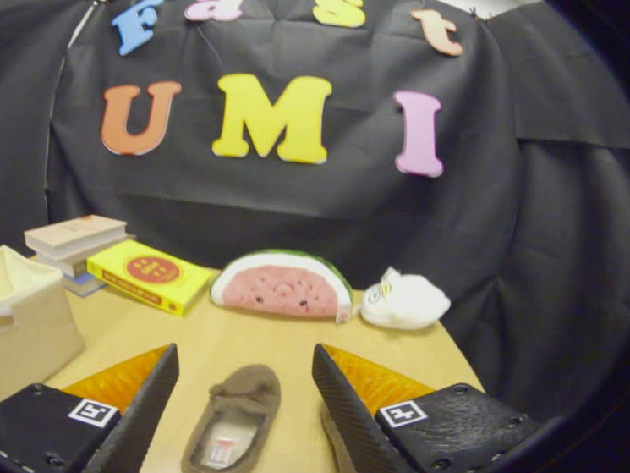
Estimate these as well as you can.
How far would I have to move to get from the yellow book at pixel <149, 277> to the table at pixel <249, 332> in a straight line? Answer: 25.1cm.
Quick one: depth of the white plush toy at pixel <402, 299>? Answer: 53.6cm.
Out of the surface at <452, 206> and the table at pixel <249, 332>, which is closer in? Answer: The table at pixel <249, 332>.
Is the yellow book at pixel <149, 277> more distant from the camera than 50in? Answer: No.
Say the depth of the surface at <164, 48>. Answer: 63.5cm.
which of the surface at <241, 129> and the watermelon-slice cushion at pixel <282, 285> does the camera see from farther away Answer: The surface at <241, 129>.
